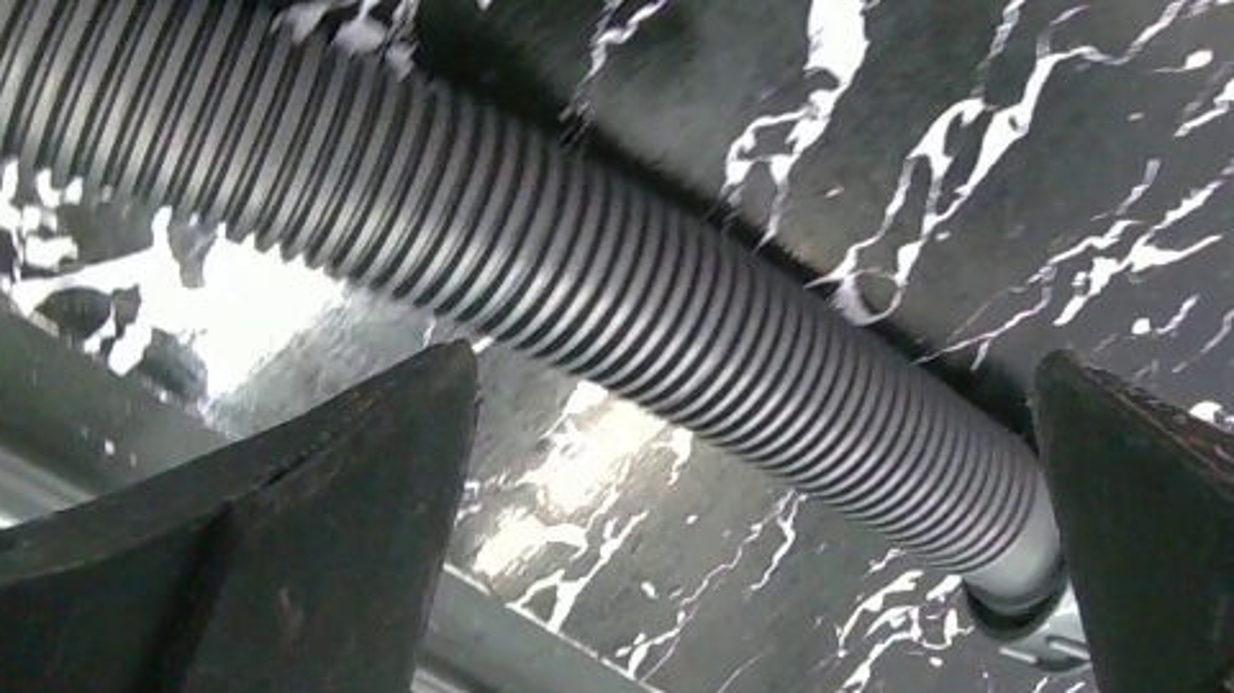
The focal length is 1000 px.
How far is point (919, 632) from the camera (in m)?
0.35
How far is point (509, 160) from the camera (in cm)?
20.9
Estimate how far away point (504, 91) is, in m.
0.23
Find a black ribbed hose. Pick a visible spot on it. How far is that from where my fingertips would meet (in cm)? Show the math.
Where the fingertips would meet: pixel (752, 365), depth ≈ 14.9 cm
Black ribbed hose: pixel (109, 65), depth ≈ 17.9 cm
Ahead = object depth - fingertip depth = 17.9 - 14.9 = 3.0 cm
Right of the fingertips ≈ -11.7 cm
Down from the fingertips ≈ -5.0 cm
Straight-line distance = √(ahead² + right² + down²) = √(3.0² + (-11.7)² + (-5.0)²) = 13.1 cm
